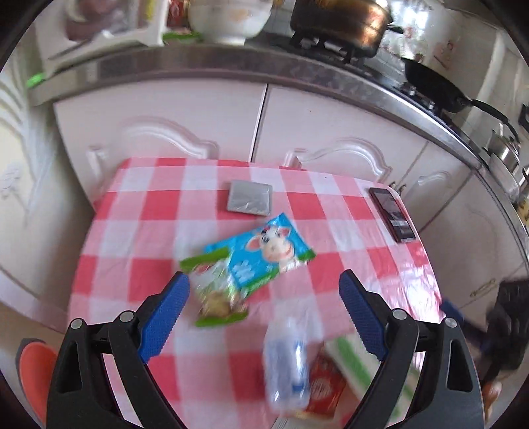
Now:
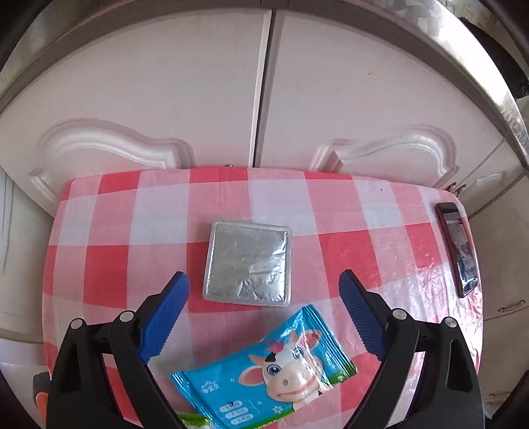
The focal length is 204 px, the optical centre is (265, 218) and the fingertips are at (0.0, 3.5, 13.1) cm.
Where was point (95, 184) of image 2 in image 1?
[152, 162]
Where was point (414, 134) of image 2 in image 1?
[347, 144]
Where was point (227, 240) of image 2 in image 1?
[240, 187]
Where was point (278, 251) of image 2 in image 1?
[265, 193]
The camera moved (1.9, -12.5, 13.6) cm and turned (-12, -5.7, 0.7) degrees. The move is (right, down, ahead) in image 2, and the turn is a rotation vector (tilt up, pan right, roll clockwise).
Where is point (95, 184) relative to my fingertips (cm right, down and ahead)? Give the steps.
In image 1: (152, 162)
Lens distortion: too large to triangulate
Estimated depth ≈ 16.8 cm
Right of the camera ≈ -19.3 cm
Down from the camera ≈ -3.8 cm
From the fingertips = (right, down, depth) - fingertips = (-19.3, -3.8, 16.8) - (0.0, 3.5, 13.1) = (-19.3, -7.3, 3.7) cm
Between the fingers? no
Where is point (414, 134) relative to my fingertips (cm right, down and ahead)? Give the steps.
In image 1: (347, 144)
Lens distortion: too large to triangulate
Estimated depth ≈ 17.1 cm
Right of the camera ≈ 16.8 cm
Down from the camera ≈ -9.5 cm
From the fingertips = (right, down, depth) - fingertips = (16.8, -9.5, 17.1) - (0.0, 3.5, 13.1) = (16.8, -13.0, 4.0) cm
Between the fingers? no
